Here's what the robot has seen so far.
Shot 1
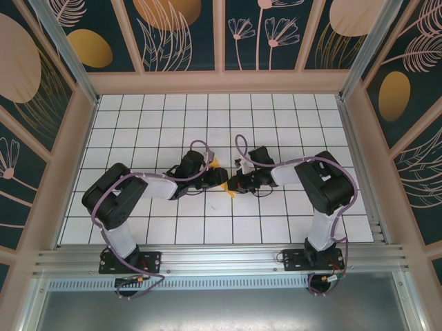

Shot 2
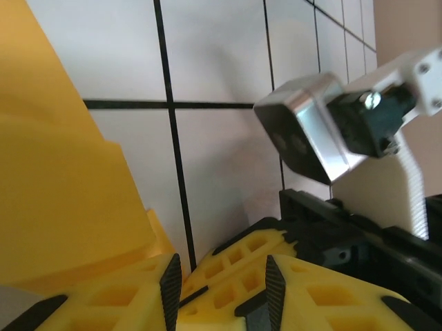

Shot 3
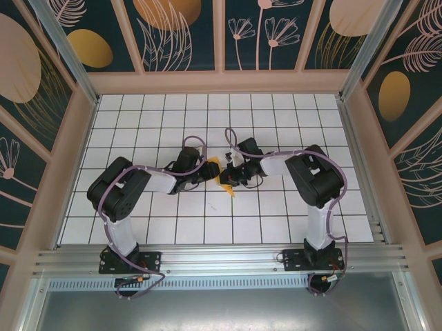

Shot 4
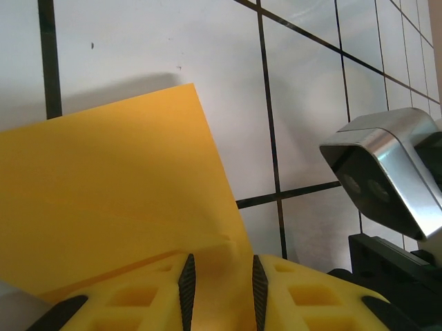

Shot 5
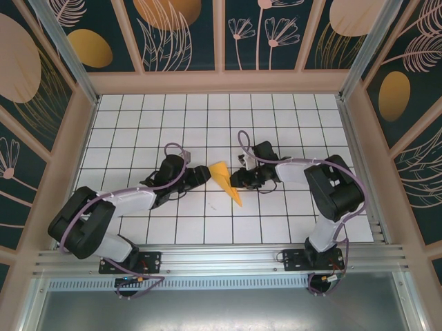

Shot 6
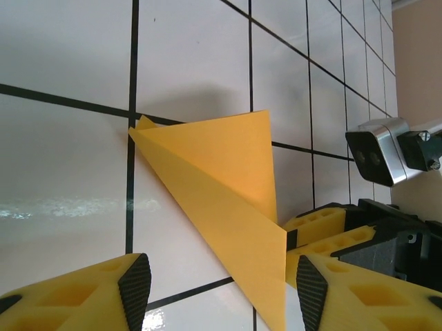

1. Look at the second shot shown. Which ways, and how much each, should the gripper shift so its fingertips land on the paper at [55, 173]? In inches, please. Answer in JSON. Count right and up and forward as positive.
{"right_in": -2.2, "up_in": 1.2, "forward_in": 0.3}
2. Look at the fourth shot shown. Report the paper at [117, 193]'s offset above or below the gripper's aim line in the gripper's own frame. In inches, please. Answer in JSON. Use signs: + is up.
{"up_in": 1.1}
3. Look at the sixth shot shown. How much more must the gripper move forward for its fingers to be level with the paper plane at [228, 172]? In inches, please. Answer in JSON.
{"estimate_in": 2.9}
